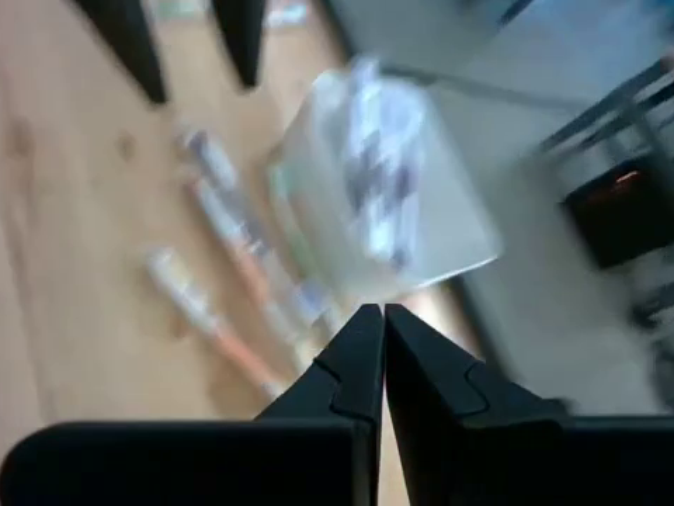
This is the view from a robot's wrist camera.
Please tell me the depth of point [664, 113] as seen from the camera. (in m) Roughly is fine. Around 2.59 m.
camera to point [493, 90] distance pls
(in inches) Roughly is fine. Around 109 in.
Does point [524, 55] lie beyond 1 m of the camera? Yes.
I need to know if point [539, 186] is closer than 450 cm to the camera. Yes.
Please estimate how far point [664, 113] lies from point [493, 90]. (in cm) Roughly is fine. Around 99 cm.
